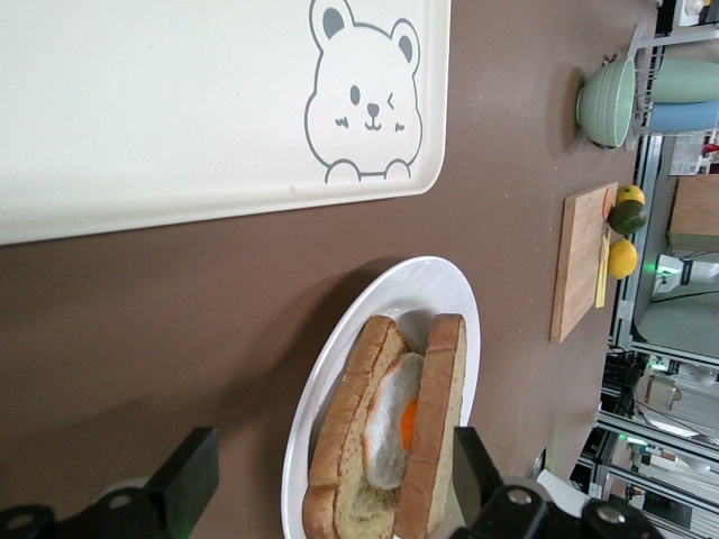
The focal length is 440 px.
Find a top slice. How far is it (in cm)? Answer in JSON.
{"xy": [446, 394], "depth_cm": 25.8}
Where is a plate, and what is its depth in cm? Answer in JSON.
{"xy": [394, 285], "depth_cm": 27.4}
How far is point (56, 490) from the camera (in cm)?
16.2
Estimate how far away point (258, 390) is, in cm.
23.3
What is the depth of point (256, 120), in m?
0.203
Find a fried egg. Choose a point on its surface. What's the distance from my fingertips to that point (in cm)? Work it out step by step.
Where the fingertips would meet: pixel (335, 438), depth ≈ 16.4 cm
Fried egg: pixel (394, 418), depth ≈ 27.9 cm
Forward = object depth - fingertip depth = 27.9 - 16.4 = 11.5 cm
Right of the fingertips ≈ 3.1 cm
Down from the fingertips ≈ 3.0 cm
Distance = sqrt(forward^2 + right^2 + down^2) = sqrt(11.5^2 + 3.1^2 + 3.0^2) = 12.3 cm
